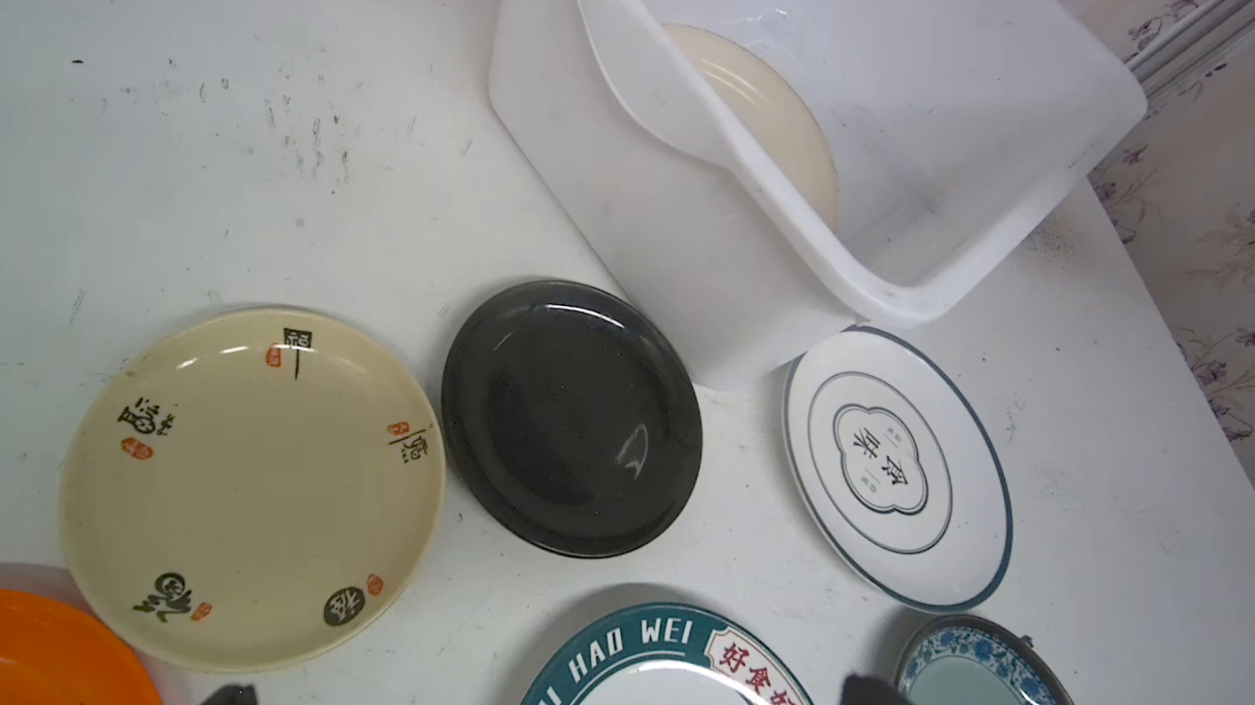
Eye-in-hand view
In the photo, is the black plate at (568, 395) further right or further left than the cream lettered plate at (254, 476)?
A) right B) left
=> A) right
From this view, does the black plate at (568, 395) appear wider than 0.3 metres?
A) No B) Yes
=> A) No
